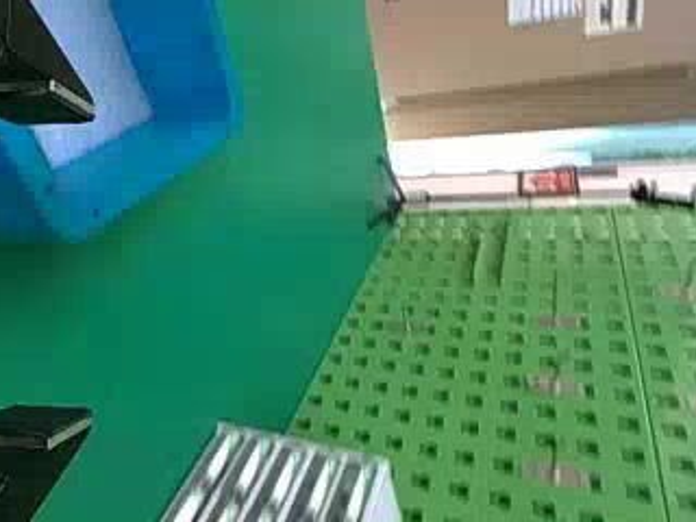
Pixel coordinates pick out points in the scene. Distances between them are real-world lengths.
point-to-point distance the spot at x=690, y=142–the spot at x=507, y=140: 80.6 cm
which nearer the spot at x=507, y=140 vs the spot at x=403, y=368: The spot at x=403, y=368
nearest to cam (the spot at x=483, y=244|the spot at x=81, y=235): The spot at x=81, y=235
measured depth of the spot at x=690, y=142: 233.1 cm
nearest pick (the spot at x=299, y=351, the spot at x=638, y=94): The spot at x=299, y=351
